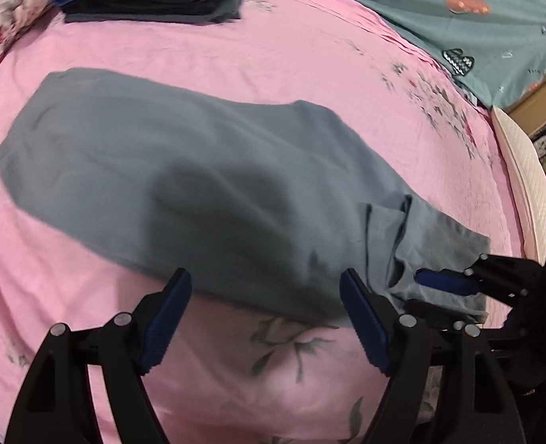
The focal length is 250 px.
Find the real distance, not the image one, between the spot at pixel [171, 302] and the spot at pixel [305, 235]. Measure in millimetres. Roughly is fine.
111

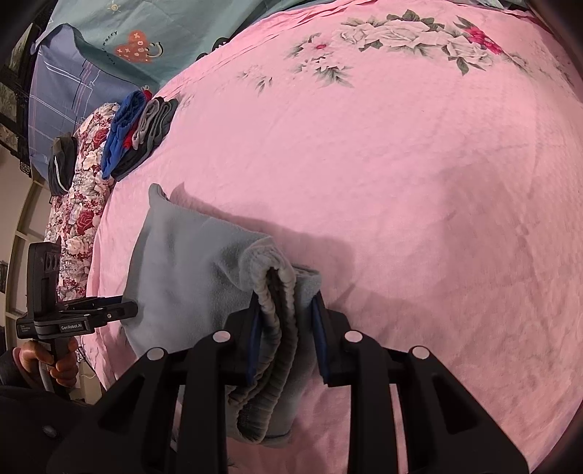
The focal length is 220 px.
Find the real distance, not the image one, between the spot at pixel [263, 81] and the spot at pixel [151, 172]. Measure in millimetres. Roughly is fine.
270

